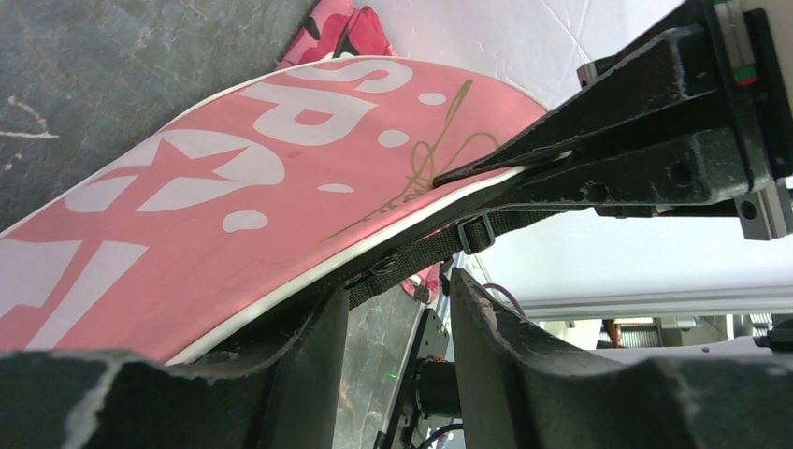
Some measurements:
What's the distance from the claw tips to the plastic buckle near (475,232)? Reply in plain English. From the fingertips, the distance to the plastic buckle near (475,232) comes to 3.7 inches.
